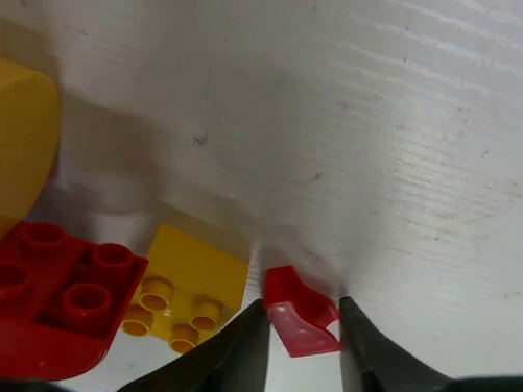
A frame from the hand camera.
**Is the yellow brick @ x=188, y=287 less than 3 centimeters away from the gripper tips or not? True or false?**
false

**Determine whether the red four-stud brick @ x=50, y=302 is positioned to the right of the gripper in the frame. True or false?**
false

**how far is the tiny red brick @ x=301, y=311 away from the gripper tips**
From the fingertips, the distance to the tiny red brick @ x=301, y=311 comes to 1.1 centimeters.

